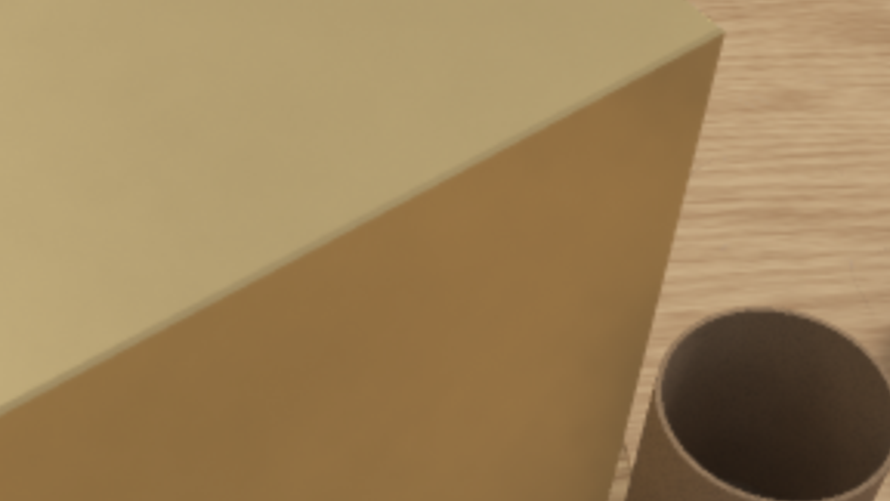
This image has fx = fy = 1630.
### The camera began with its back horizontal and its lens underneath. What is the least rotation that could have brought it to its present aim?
40°

